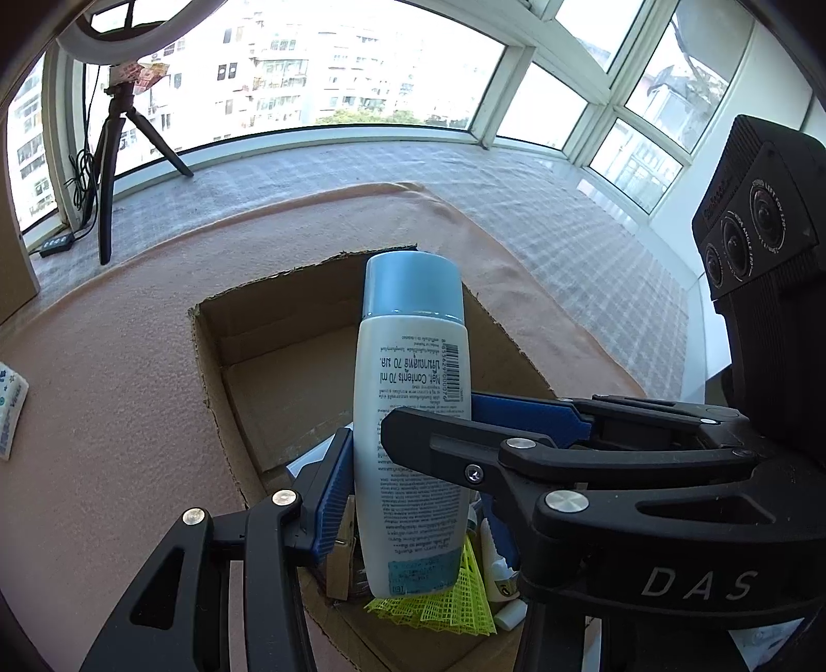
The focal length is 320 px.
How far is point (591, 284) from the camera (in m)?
0.427
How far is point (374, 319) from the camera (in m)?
0.118
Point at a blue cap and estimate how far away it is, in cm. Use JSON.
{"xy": [402, 283], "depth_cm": 12.0}
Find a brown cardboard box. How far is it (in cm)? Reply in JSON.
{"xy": [273, 341], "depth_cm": 20.3}
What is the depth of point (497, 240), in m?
0.403
